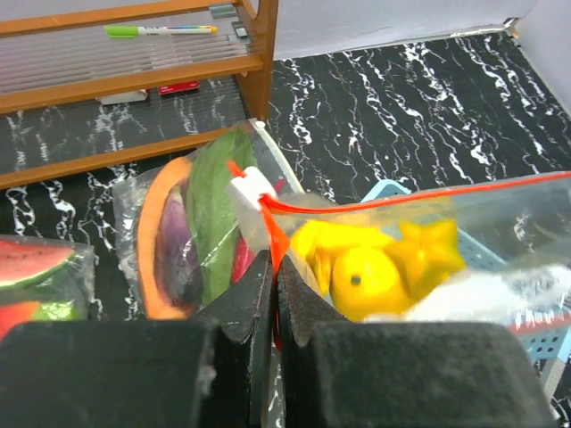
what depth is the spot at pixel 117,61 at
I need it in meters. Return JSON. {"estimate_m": 0.431}
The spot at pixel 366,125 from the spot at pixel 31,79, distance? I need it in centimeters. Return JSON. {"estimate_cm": 49.7}
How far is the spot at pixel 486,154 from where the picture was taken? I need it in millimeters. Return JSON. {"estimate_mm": 620}
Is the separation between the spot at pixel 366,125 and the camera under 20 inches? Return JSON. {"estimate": false}
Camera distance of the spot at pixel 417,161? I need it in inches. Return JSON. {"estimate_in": 23.6}
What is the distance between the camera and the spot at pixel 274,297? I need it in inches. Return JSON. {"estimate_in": 4.3}
